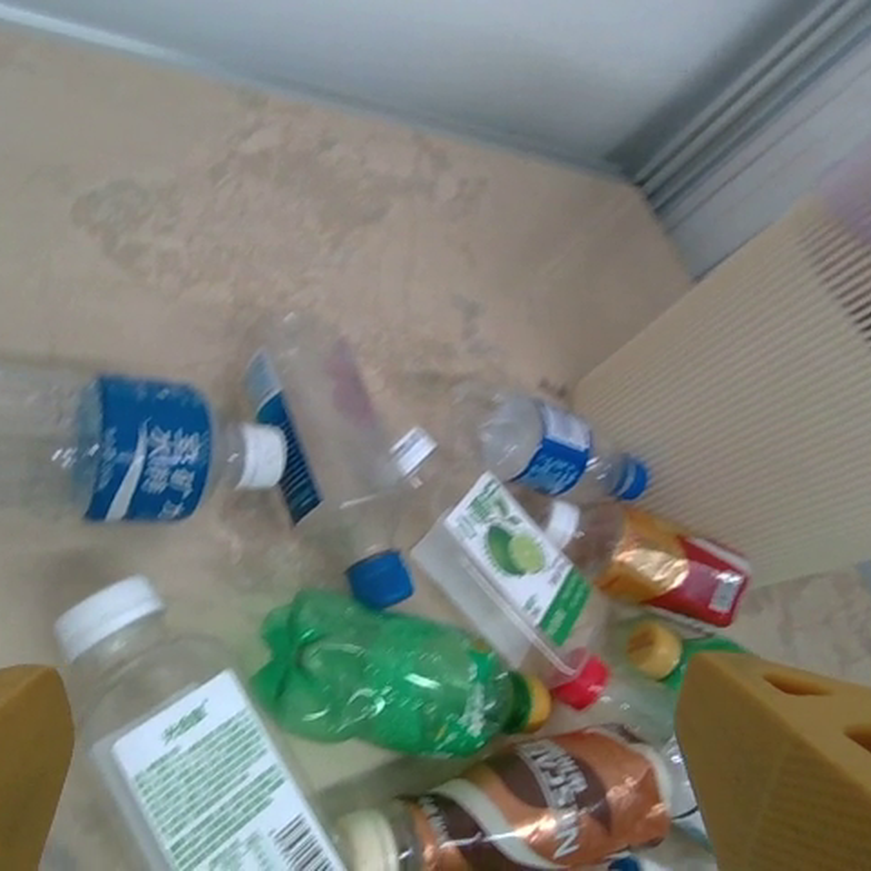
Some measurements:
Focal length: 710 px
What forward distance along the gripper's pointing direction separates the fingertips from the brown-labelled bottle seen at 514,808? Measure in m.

I'd say 0.135 meters.

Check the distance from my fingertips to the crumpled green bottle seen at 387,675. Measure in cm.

Estimated at 21.2 centimeters.

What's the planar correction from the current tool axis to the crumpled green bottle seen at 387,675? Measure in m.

It's 0.009 meters right and 0.149 meters down.

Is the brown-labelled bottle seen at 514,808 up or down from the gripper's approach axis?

Go down.

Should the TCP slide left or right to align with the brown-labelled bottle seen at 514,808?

I'm going with right.

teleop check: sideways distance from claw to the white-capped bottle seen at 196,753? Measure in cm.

Estimate: 6.2 centimeters left.

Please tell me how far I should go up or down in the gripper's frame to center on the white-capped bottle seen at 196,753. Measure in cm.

Go 14.9 centimeters down.

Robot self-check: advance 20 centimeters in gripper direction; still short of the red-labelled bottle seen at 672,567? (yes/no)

Yes

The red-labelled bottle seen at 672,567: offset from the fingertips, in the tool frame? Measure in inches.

Move 7.4 inches right, 7.5 inches down and 11.1 inches forward.

